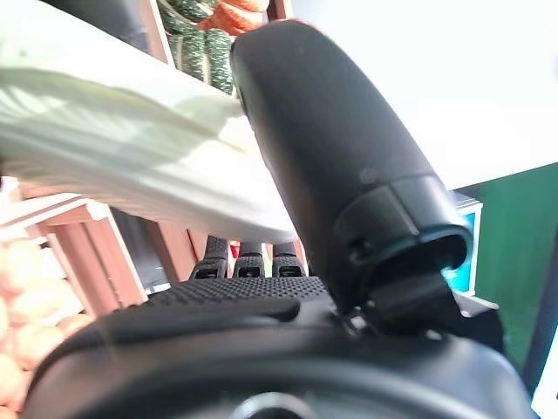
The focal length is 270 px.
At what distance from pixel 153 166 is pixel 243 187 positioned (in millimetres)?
35

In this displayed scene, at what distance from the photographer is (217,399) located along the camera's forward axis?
50 mm

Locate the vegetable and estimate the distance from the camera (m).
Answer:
(105, 147), 0.095 m

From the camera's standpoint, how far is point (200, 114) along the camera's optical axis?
0.101 m

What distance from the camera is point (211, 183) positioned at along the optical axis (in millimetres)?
105

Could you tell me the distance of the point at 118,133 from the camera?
96 millimetres

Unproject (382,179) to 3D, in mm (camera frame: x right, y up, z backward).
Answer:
(22, 5, -55)

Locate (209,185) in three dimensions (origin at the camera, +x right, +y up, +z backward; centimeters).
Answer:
(-2.6, 0.8, -10.5)

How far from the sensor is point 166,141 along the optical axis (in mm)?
101

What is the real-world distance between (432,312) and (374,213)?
2.6cm

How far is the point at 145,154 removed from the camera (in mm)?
100

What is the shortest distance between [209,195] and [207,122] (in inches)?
1.10

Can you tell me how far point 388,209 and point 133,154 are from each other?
90mm

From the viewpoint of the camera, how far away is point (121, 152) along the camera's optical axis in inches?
3.83

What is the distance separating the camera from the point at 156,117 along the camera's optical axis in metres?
0.098
